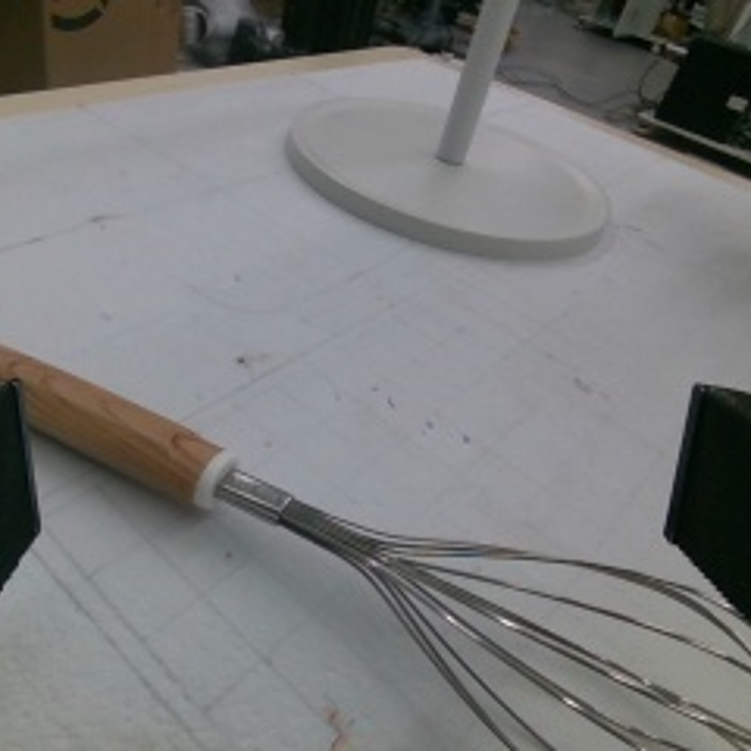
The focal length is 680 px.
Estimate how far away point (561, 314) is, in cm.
33.5
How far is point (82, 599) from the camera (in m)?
0.174
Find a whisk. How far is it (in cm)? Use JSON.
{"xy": [546, 680], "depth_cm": 17.9}
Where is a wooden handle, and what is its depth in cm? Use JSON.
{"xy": [82, 414], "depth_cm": 20.0}
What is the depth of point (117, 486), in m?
0.204
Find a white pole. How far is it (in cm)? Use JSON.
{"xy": [486, 45], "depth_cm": 39.3}
